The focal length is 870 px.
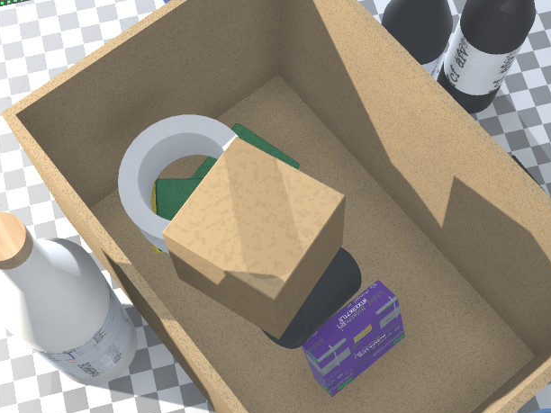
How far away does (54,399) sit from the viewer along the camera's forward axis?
0.768 meters

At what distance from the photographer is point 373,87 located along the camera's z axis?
0.713m

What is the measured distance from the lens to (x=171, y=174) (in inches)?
33.11

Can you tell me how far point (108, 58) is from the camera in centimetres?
64.6

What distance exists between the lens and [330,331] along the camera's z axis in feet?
2.361

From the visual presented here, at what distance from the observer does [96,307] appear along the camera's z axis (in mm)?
609

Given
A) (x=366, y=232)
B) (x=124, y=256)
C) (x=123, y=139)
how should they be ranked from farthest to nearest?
(x=366, y=232) → (x=123, y=139) → (x=124, y=256)

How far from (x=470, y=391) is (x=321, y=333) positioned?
0.507ft

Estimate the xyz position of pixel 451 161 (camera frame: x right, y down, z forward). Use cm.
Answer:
(13.6, -3.5, 67.8)

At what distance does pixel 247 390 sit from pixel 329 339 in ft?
0.337

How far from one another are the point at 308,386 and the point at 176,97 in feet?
0.918

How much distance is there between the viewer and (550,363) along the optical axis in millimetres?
574

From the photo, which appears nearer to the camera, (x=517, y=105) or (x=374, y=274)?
(x=374, y=274)

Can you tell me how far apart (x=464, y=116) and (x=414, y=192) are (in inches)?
6.39

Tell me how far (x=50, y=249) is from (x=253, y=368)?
0.265 metres

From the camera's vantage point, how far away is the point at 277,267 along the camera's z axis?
1.864ft

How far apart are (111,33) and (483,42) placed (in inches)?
14.93

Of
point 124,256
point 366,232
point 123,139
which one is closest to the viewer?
point 124,256

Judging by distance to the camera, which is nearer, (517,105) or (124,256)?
(124,256)

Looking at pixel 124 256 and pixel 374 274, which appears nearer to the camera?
pixel 124 256

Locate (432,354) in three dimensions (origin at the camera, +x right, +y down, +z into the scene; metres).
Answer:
(0.141, 0.132, 0.783)

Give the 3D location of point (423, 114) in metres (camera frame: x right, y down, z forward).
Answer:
(0.113, -0.070, 0.668)

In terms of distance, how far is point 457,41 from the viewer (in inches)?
30.93
